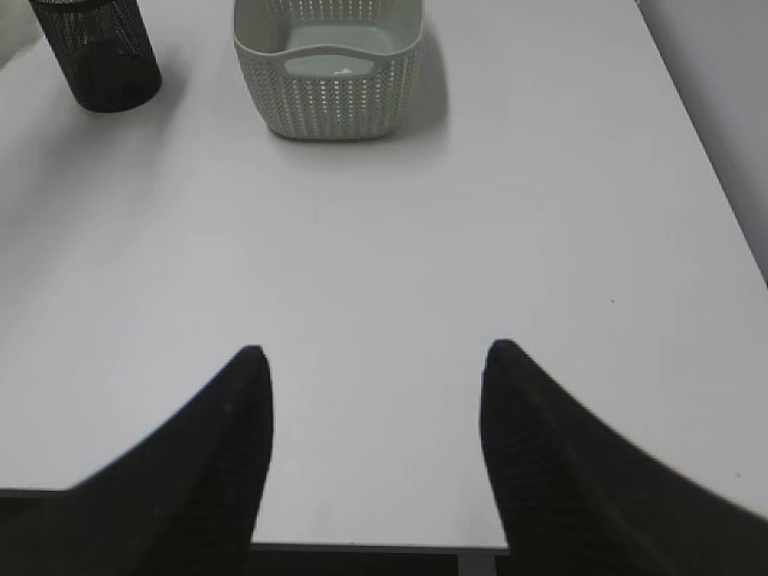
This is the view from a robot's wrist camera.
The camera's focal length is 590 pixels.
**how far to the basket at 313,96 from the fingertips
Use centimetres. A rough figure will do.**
Roughly 36 cm.

